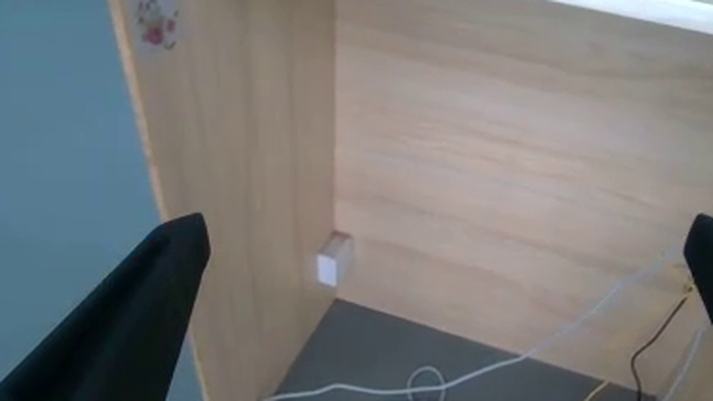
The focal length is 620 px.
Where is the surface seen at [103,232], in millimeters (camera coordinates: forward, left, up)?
(1569, 598, -80)

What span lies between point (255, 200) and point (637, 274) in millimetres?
693

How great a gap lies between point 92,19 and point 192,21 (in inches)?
64.10

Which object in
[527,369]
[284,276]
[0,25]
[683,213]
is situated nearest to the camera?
[683,213]

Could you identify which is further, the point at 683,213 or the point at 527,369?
the point at 527,369

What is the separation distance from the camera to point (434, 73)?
1.06m

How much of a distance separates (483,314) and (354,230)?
0.33 m

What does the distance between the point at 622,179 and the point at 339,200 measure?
547 millimetres

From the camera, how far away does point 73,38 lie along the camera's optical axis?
2124mm

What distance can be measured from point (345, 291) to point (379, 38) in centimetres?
61.2

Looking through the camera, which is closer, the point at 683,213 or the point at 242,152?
the point at 242,152

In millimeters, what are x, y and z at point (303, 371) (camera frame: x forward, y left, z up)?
(1321, 108, -359)

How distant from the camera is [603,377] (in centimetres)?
128.2

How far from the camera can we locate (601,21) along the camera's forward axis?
36.26 inches

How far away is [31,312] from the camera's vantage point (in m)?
1.43

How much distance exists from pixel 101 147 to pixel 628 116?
1352 mm

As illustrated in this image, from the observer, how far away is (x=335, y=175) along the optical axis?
126.2cm

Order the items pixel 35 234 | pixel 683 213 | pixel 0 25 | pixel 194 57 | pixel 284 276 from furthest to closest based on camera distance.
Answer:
pixel 0 25, pixel 35 234, pixel 284 276, pixel 683 213, pixel 194 57

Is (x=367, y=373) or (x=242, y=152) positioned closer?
(x=242, y=152)

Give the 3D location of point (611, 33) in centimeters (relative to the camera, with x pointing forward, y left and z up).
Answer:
(92.4, -37.5, 24.4)

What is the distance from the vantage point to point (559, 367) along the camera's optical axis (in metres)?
1.31

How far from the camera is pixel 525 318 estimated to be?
1.28 meters

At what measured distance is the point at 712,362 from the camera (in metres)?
0.99
